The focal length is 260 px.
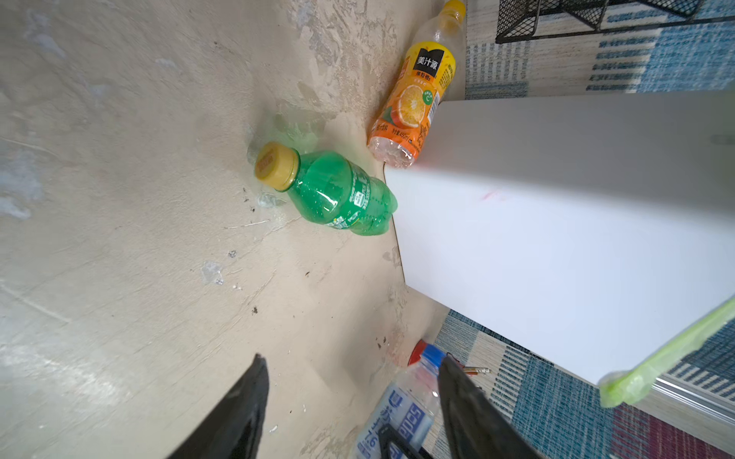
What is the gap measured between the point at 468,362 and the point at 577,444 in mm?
274

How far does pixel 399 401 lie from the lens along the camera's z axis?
0.945ft

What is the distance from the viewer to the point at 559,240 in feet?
0.802

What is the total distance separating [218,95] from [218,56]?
0.076 feet

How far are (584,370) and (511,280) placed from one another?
15.1 centimetres

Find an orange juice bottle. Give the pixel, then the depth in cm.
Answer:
(417, 91), 28.1 cm

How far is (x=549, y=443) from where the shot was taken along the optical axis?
63.8cm

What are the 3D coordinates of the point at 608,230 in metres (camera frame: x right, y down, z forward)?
(0.211, 0.006, 0.212)

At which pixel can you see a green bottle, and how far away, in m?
[334, 190], 0.205 m

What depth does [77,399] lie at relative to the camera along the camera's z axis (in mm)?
159

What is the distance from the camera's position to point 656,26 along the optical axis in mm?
349

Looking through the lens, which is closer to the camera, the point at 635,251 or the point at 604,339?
the point at 635,251

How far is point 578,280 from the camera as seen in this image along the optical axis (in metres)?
0.257

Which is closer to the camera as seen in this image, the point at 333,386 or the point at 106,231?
the point at 106,231

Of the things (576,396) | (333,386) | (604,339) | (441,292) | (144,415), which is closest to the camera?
(144,415)

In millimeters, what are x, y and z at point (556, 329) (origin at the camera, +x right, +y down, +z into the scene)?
(251, 123, 317)

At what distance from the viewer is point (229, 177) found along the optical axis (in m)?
0.197

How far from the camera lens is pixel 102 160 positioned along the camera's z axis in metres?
0.142

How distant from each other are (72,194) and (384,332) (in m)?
0.466
